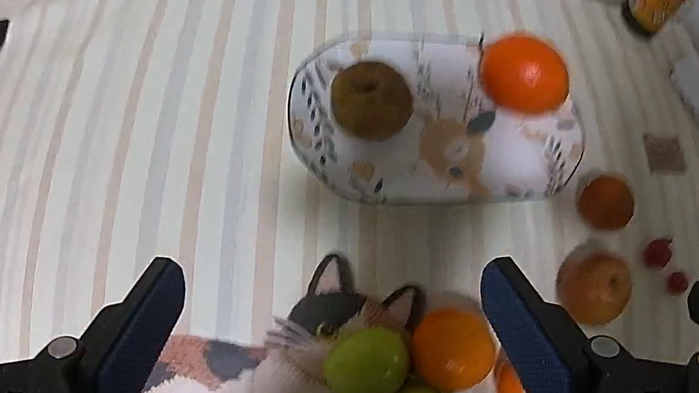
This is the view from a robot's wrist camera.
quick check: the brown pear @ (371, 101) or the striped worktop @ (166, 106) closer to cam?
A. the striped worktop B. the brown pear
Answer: B
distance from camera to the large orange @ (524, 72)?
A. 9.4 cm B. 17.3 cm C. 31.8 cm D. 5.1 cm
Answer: C
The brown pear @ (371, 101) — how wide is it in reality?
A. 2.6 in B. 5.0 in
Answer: A
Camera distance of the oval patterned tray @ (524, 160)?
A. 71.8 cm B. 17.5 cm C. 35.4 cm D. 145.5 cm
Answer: C
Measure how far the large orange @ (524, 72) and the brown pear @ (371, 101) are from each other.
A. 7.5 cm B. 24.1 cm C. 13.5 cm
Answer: C
